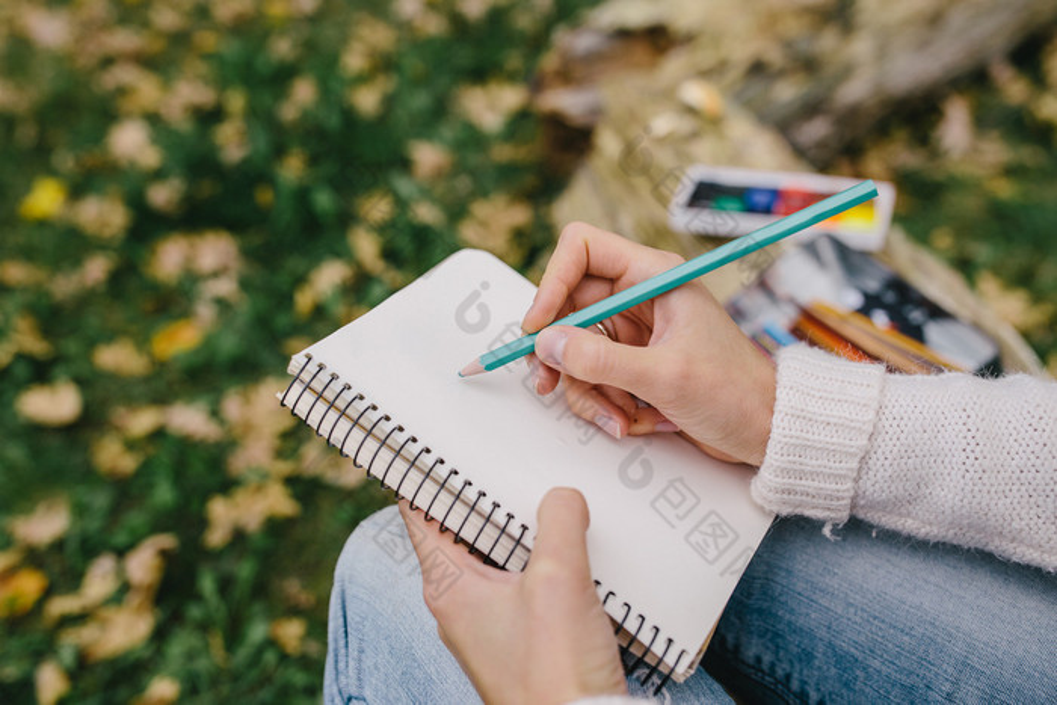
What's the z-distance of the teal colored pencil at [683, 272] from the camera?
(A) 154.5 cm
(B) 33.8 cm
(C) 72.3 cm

B

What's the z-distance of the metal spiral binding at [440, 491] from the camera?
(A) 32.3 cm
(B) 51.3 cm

A

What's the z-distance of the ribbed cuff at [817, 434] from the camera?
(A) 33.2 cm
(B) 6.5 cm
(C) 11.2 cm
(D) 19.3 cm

A

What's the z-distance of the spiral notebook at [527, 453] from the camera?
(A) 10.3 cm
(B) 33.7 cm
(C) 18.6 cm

B

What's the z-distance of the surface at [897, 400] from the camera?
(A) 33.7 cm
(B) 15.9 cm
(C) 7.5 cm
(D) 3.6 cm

A

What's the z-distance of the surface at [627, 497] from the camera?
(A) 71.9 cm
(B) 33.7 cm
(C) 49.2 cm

B

